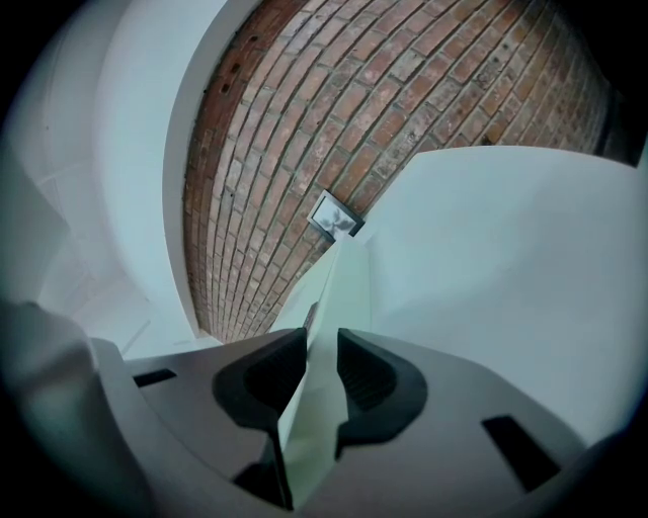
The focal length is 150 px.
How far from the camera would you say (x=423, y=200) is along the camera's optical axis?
18.5cm

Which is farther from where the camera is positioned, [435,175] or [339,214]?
[339,214]

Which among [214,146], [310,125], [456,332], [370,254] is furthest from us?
[214,146]

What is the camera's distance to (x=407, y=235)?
18.0cm

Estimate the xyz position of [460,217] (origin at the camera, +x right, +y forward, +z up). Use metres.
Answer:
(0.123, 0.111, 0.035)

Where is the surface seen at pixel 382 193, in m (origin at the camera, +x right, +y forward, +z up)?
(0.160, 0.395, 0.173)

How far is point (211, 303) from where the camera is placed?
39.37 inches

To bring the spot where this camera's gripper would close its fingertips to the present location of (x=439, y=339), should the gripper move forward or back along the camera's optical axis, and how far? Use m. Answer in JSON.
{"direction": "back", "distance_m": 0.032}

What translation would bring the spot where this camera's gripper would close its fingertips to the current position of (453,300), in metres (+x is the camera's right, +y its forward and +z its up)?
(0.092, -0.025, 0.023)

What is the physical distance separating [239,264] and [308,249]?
37.8 centimetres

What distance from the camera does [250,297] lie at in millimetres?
804

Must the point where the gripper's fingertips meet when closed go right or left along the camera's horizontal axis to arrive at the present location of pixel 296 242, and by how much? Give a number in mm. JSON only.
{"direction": "left", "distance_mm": 96}

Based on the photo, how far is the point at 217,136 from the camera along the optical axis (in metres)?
0.381

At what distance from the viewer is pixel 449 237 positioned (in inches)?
4.48

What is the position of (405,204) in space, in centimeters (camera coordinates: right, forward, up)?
(13.5, 23.1, 8.5)

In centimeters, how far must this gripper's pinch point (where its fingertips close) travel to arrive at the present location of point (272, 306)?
77.2

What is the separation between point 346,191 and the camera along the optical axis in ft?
1.361

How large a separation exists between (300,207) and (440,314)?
45.9 centimetres

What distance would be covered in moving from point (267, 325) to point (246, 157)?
0.943 m

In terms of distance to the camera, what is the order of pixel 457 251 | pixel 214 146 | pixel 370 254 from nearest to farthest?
pixel 457 251 → pixel 370 254 → pixel 214 146

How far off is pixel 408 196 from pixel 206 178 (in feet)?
2.251

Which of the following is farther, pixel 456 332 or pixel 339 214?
pixel 339 214

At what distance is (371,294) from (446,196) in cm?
14.4

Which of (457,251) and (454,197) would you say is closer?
(457,251)

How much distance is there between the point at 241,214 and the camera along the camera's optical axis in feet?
1.742

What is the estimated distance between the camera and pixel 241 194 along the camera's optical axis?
1.594ft

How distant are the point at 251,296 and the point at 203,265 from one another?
35.8 cm
